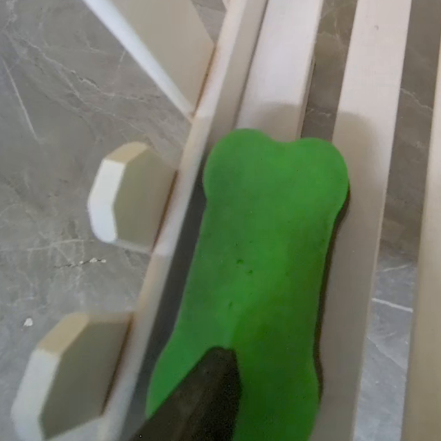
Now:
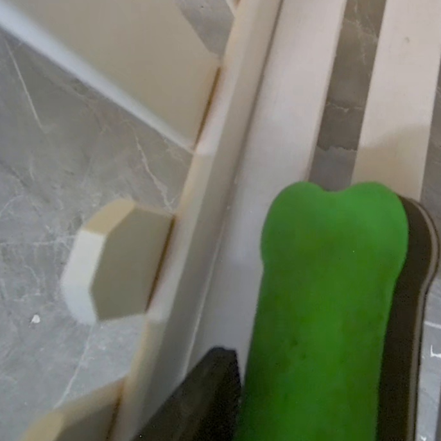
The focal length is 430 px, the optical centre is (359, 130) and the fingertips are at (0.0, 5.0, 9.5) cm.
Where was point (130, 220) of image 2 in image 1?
[144, 157]
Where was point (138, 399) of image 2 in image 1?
[145, 330]
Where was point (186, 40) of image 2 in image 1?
[182, 10]
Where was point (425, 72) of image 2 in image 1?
[389, 53]
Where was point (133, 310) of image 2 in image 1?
[144, 242]
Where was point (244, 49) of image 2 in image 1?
[235, 34]
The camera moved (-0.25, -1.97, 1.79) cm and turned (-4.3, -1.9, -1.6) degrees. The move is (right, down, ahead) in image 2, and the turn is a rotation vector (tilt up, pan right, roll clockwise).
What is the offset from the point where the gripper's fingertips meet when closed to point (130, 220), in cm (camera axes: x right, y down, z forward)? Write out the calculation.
Match in image 1: (144, 157)
Lens distortion: small
Corrected for the turn = (144, 157) rotated by (4.3, 1.9, 1.6) degrees = (162, 119)
Shift in y = 119 - 220 = -101 px
Pixels from centre = 119 - 130 = -11 px
Depth = (focal length × move down - pixels from centre × move ahead) / shift = (430 × (-1.97) - (-11) × 1.79) / (-101) = (-847.1 - (-19.69)) / (-101) = -827.41 / (-101) = 8.2 cm
Right of the camera = (x - centre x) × depth / focal length = (130 - 359) × 8.2 / 430 = -4.4 cm
Down from the camera = (y - centre y) × depth / focal length = (220 - 130) × 8.2 / 430 = 1.7 cm
From the fingertips = (right, down, depth) - fingertips = (-4.4, 1.7, 8.2) - (0.0, 5.0, 9.5) = (-4.4, -3.3, -1.3) cm
Between the fingers? no
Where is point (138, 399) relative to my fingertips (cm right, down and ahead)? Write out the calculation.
Match in image 1: (145, 330)
Lens distortion: small
Corrected for the turn = (145, 330) rotated by (4.3, 1.9, 1.6) degrees = (164, 284)
Shift in y = 284 - 399 = -115 px
Pixels from centre = 284 - 130 = 154 px
Depth = (focal length × move down - pixels from centre × move ahead) / shift = (430 × (-1.97) - 154 × 1.79) / (-115) = (-847.1 - 275.66) / (-115) = -1122.76 / (-115) = 9.8 cm
Right of the camera ≈ -5.0 cm
Down from the camera ≈ 5.7 cm
From the fingertips = (right, down, depth) - fingertips = (-5.0, 5.7, 9.8) - (0.0, 5.0, 9.5) = (-5.0, 0.7, 0.3) cm
Between the fingers? no
